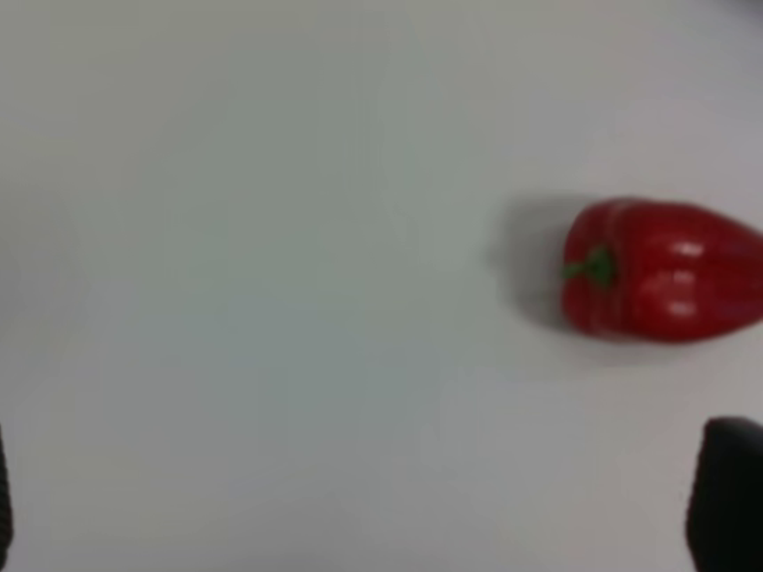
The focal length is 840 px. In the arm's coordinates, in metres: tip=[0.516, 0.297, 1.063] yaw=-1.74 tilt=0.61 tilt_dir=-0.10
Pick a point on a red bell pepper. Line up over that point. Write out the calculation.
Red bell pepper: pixel (659, 272)
Spot straight below the gripper: (362, 445)
Gap right in the picture ≈ 0.135 m
Gap up in the picture ≈ 0.077 m
Picture right, in the arm's axes = (cos(yaw), sin(yaw)) = (cos(-1.74), sin(-1.74)) = (-0.168, -0.986)
Picture up, in the arm's axes = (-sin(yaw), cos(yaw)) = (0.986, -0.168)
Move = gap right × picture right + gap up × picture up = 0.135 × (-0.168, -0.986) + 0.077 × (0.986, -0.168) = (0.053, -0.146) m
New position = tip + move = (0.516, 0.297) + (0.053, -0.146) = (0.569, 0.151) m
Distance to move = √(0.053² + (-0.146)²) = 0.155 m
Lined up before the move (within 0.02 m)? 0.155 ≥ 0.02, so no
